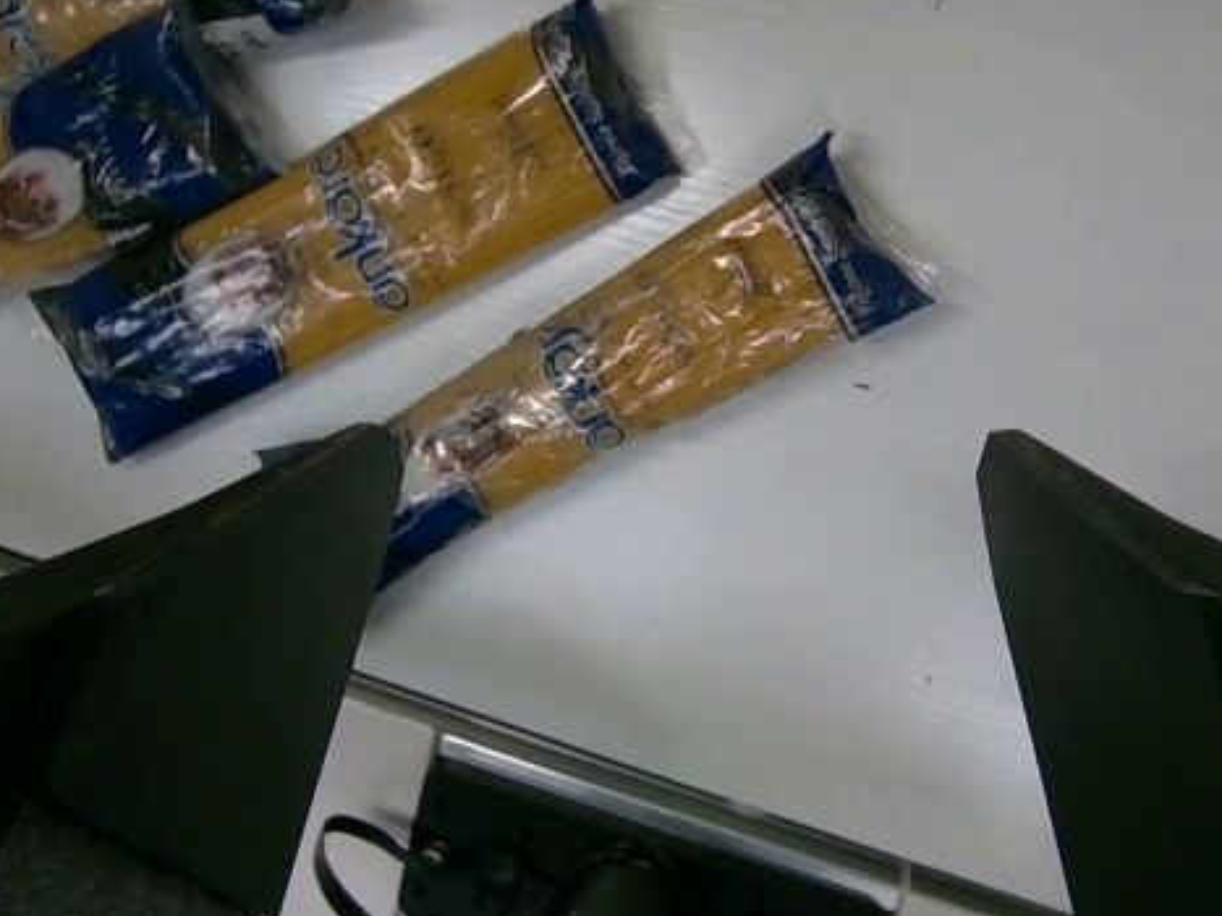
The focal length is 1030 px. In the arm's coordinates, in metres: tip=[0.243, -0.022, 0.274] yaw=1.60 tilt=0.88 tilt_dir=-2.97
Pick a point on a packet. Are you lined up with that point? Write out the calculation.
Packet: at (529, 140)
Where the gripper would land if lowered vertically: (830, 362)
Error right in the image ≈ -0.115 m
Error up in the image ≈ 0.087 m
Image right, in the arm's axes = (cos(yaw), sin(yaw)) = (cos(1.60), sin(1.60)) = (-0.029, 1.000)
Image up, in the arm's axes = (-sin(yaw), cos(yaw)) = (-1.000, -0.029)
Move = error right × image right + error up × image up = -0.115 × (-0.029, 1.000) + 0.087 × (-1.000, -0.029) = (-0.084, -0.118) m
Target = tip + move = (0.243, -0.022) + (-0.084, -0.118) = (0.159, -0.140) m
Length of the move = √((-0.084)² + (-0.118)²) = 0.145 m
Lined up (within 0.02 m)? 0.145 ≥ 0.02, so no
